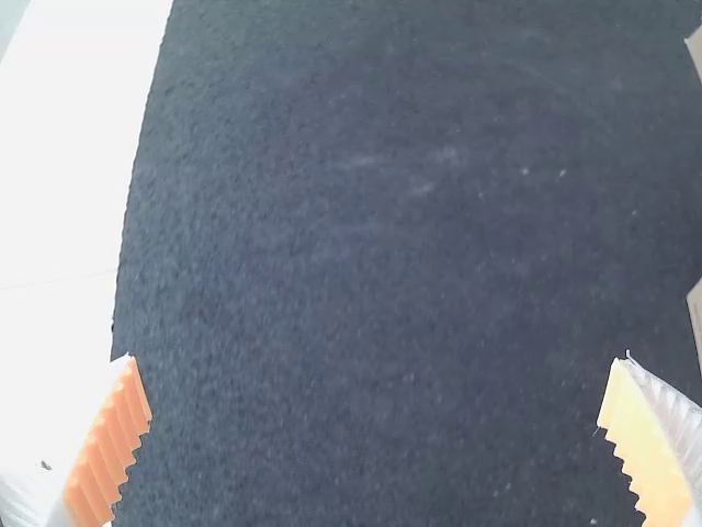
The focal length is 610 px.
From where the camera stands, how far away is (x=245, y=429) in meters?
0.34

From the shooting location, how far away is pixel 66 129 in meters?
0.48

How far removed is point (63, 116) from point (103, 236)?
0.532ft

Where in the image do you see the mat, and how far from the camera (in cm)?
(385, 220), 38.5 cm

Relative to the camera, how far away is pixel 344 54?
0.45 meters

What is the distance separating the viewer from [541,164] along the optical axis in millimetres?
390

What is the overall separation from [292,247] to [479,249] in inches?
4.67

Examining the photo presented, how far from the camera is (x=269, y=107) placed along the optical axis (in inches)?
17.17

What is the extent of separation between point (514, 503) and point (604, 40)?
0.36m

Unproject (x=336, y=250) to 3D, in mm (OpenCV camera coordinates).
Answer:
(-27, -15, 381)

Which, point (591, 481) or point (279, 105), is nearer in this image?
point (591, 481)

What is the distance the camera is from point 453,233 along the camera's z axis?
376mm

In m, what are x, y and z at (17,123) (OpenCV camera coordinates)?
(-0.373, -0.155, 0.496)

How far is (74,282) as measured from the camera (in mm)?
410

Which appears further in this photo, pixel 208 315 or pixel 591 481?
pixel 208 315

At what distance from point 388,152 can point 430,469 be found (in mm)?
210

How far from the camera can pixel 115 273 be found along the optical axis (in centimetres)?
40.8

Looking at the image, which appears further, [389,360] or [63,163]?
[63,163]
